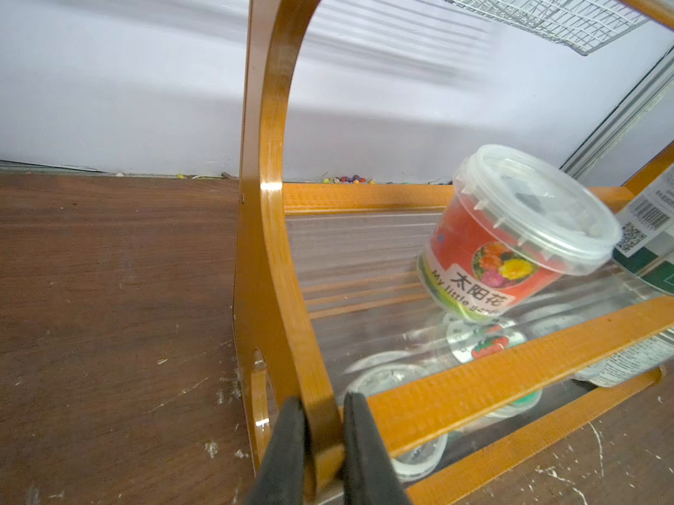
> Depth estimate for the red-labelled cup at (514, 236), please.
[a] 11.9 cm
[b] 7.7 cm
[c] 18.5 cm
[d] 5.0 cm
a
> Checking: how far is point (97, 339) from the red-labelled cup at (514, 236)?
[a] 30.5 cm
[b] 21.3 cm
a
> Find the depth of point (457, 198).
[a] 14.0 cm
[b] 25.1 cm
a
> Camera-to-point (317, 481) range?
[a] 35.9 cm
[b] 16.5 cm
[c] 7.5 cm
c
> Tell me the distance from the viewpoint to point (97, 339).
[a] 16.1 cm
[b] 22.9 cm
b
> Measure point (76, 475) to point (317, 481), straight line.
[a] 21.3 cm
[b] 9.7 cm
a
> Hey, which is nearer the camera, point (76, 475) or point (609, 150)?
[a] point (609, 150)
[b] point (76, 475)
b
